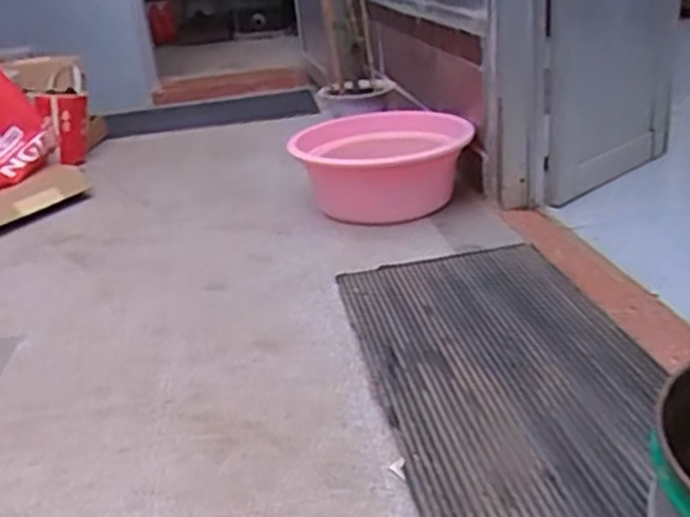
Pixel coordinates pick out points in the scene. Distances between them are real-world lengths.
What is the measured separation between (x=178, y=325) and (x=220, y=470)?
1.353 feet

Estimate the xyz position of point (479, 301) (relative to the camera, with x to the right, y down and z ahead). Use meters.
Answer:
(0.240, 0.076, 1.288)

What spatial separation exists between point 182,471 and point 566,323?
0.660 metres

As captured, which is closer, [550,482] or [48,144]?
[550,482]

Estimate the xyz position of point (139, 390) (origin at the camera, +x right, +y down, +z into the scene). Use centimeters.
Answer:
(-33.5, 21.4, 117.1)

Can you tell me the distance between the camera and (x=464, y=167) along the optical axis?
1854mm

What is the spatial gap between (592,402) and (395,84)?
69.44 inches

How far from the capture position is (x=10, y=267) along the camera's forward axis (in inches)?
67.15

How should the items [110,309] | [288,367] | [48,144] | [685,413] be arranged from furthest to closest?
[48,144] > [110,309] > [288,367] > [685,413]

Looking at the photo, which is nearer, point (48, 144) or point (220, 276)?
point (220, 276)

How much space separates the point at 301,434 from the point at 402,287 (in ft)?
1.504

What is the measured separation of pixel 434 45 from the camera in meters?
2.053

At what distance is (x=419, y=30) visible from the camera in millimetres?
2198

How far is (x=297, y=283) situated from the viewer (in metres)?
1.446

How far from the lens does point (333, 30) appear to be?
226.6cm

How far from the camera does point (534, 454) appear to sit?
938 mm

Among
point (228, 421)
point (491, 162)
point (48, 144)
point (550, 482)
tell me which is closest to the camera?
point (550, 482)

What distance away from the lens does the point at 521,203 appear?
1620 mm

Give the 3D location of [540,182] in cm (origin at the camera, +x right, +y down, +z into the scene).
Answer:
(49.9, -19.4, 183.5)

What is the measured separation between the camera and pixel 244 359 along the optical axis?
1199mm

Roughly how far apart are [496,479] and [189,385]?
1.658 ft

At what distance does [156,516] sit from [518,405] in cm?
52.3

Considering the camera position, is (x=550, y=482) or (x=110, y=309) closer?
(x=550, y=482)
